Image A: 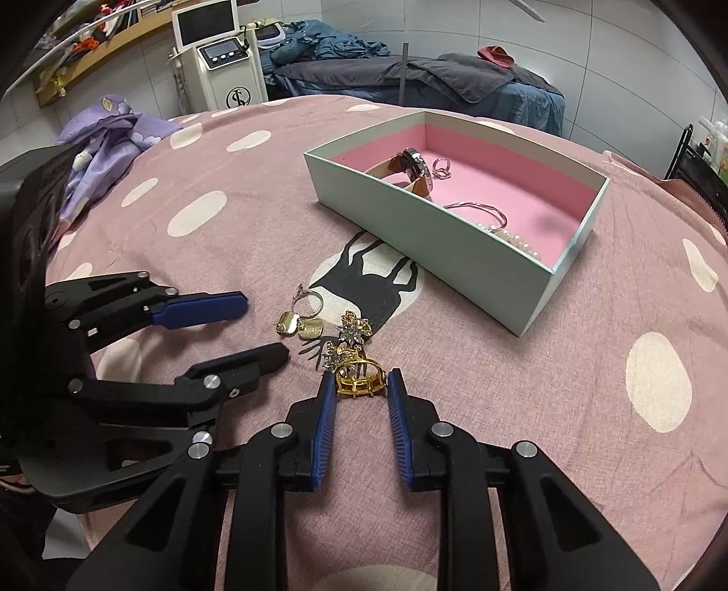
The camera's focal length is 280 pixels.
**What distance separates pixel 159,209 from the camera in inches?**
about 10.1 inches

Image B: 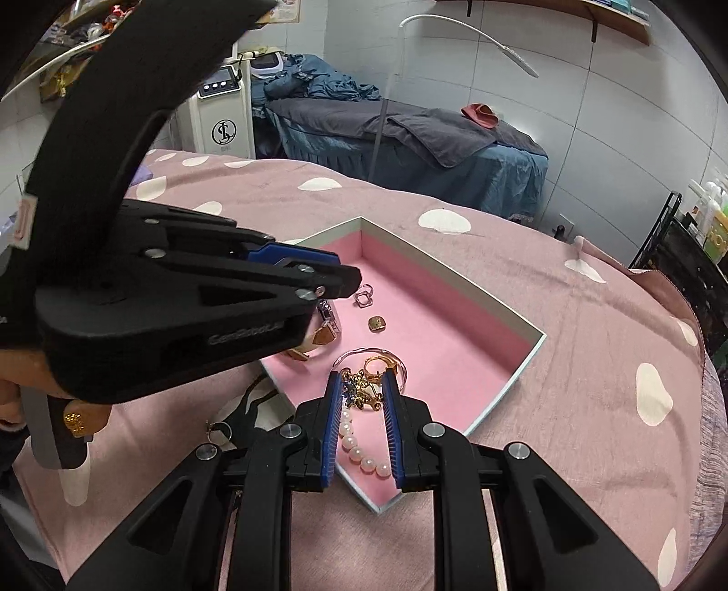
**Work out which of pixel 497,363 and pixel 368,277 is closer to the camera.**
pixel 497,363

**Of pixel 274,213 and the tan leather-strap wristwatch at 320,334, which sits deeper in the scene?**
pixel 274,213

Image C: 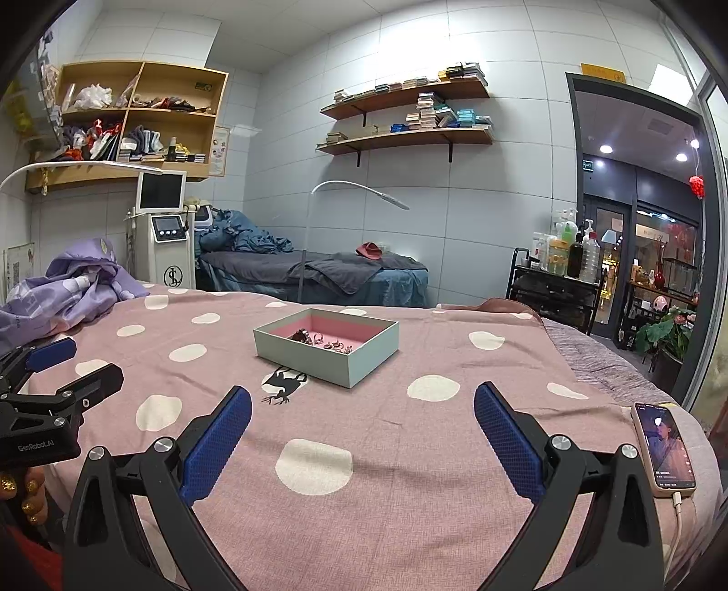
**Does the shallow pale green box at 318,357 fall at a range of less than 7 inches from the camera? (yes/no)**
no

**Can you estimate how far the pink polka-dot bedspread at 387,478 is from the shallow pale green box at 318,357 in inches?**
about 8.2 inches

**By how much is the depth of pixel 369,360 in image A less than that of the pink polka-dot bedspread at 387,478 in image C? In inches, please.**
2.4 inches

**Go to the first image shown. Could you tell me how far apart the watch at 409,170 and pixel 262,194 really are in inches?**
about 5.4 inches

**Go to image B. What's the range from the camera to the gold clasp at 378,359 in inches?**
about 8.2 inches

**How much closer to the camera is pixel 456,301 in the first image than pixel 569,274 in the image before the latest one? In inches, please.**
4.1 inches

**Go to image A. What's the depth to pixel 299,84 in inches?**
about 45.9 inches

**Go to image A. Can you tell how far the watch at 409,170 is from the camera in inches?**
about 8.3 inches

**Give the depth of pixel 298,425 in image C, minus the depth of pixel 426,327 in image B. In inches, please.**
1.8 inches

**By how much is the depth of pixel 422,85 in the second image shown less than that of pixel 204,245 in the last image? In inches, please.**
24.0 inches

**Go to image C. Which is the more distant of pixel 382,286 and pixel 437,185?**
pixel 437,185

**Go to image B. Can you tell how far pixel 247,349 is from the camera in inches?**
about 2.9 inches

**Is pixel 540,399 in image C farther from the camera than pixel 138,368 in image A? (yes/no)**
yes

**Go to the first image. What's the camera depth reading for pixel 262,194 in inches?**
about 9.5 inches

